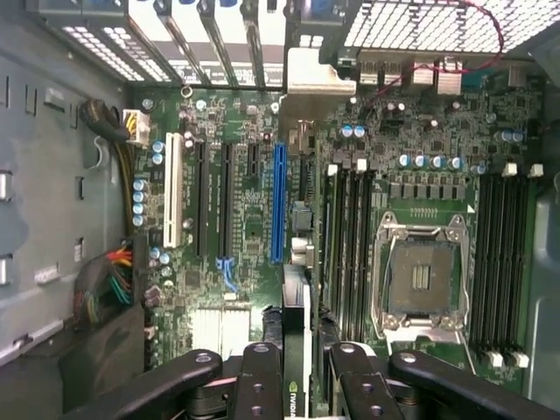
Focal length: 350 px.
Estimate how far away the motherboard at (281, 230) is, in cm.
28.0
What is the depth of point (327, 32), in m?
0.169
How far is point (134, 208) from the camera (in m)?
0.264
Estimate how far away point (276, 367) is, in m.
0.095
